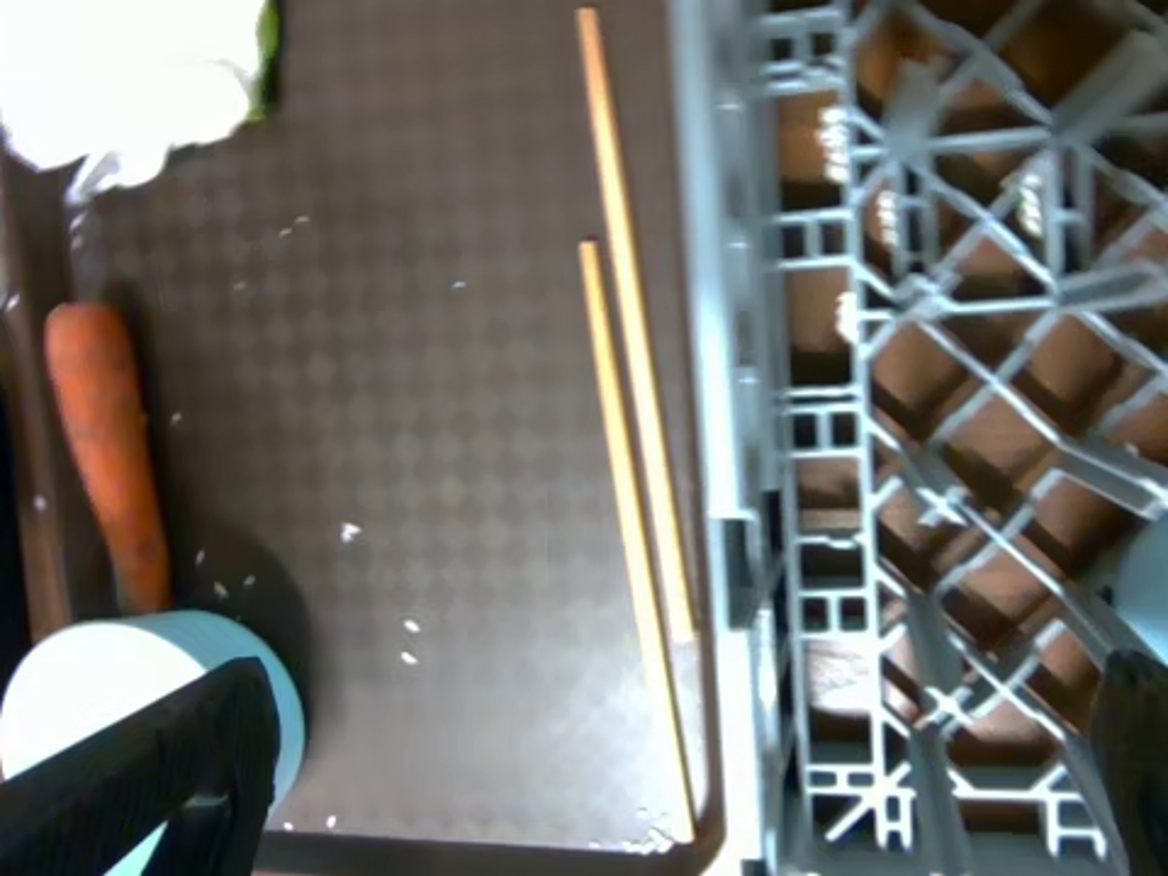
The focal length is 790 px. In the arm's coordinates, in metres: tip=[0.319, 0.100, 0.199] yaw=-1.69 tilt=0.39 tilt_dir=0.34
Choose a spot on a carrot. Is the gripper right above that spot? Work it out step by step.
Carrot: at (93, 366)
Going straight down, the gripper lands at: (792, 490)
Offset right in the picture ≈ -0.287 m
Offset up in the picture ≈ 0.042 m
Picture right, in the arm's axes = (cos(yaw), sin(yaw)) = (cos(-1.69), sin(-1.69)) = (-0.119, -0.993)
Picture up, in the arm's axes = (-sin(yaw), cos(yaw)) = (0.993, -0.119)
Move = offset right × picture right + offset up × picture up = -0.287 × (-0.119, -0.993) + 0.042 × (0.993, -0.119) = (0.076, 0.280) m
Goal = tip + move = (0.319, 0.100) + (0.076, 0.280) = (0.395, 0.380) m
Distance to move = √(0.076² + 0.280²) = 0.290 m
Lined up (within 0.02 m)? 0.290 ≥ 0.02, so no
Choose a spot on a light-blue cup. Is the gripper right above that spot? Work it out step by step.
Light-blue cup: at (108, 665)
Going straight down, the gripper lands at: (792, 490)
Offset right in the picture ≈ -0.268 m
Offset up in the picture ≈ -0.077 m
Picture right, in the arm's axes = (cos(yaw), sin(yaw)) = (cos(-1.69), sin(-1.69)) = (-0.119, -0.993)
Picture up, in the arm's axes = (-sin(yaw), cos(yaw)) = (0.993, -0.119)
Move = offset right × picture right + offset up × picture up = -0.268 × (-0.119, -0.993) + (-0.077) × (0.993, -0.119) = (-0.045, 0.275) m
Goal = tip + move = (0.319, 0.100) + (-0.045, 0.275) = (0.274, 0.375) m
Distance to move = √((-0.045)² + 0.275²) = 0.279 m
Lined up (within 0.02 m)? 0.279 ≥ 0.02, so no
